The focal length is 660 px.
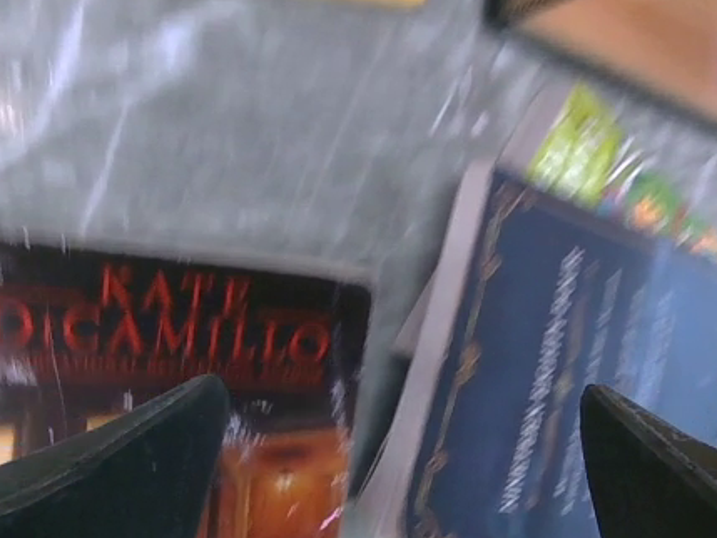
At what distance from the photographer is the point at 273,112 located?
23.9 cm

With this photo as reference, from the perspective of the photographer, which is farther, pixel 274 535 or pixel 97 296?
pixel 274 535

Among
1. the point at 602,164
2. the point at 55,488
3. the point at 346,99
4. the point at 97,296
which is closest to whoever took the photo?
the point at 55,488

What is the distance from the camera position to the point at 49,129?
210 millimetres

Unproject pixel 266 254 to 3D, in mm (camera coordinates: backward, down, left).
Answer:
(-241, -5, 32)

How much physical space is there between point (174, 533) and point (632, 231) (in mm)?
214

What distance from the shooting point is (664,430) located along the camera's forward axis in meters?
0.105

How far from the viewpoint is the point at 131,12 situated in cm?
21.7

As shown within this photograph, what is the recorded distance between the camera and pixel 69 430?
0.203 metres

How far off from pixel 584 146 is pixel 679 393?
0.120 m

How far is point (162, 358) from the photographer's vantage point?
21.0cm

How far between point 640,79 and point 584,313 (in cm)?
11.9

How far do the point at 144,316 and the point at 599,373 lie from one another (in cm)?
17.3

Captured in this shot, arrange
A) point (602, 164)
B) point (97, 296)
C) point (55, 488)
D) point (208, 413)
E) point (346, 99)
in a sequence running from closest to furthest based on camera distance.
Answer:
point (55, 488) → point (208, 413) → point (97, 296) → point (346, 99) → point (602, 164)

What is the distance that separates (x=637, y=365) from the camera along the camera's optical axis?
26.7 centimetres

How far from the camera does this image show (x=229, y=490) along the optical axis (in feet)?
0.720

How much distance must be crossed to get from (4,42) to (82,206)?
0.164 ft

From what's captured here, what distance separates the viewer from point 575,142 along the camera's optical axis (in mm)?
264

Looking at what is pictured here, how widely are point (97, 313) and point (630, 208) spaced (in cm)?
21.7

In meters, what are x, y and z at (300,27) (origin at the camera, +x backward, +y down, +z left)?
(-0.240, -0.085, 0.020)

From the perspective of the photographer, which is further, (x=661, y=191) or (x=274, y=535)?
(x=661, y=191)

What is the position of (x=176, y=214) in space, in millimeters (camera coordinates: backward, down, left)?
(-227, -18, 60)

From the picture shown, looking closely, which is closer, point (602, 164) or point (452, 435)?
point (452, 435)
